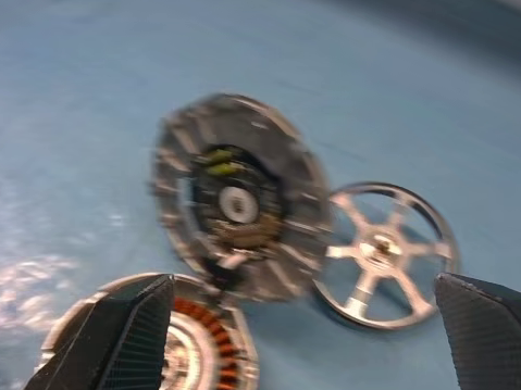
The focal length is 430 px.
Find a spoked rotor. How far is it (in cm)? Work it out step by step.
Pixel: (242, 190)
Edges: (241, 96), (241, 297)
Size in pixels = 297 - 96 = 201 px
Real size ≈ 9.2 cm
Distance = focal length · real size / size in pixels = 430 · 9.2 / 201 = 19.7 cm
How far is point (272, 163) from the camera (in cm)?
17.4
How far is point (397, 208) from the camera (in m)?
0.272
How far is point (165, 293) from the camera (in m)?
0.098
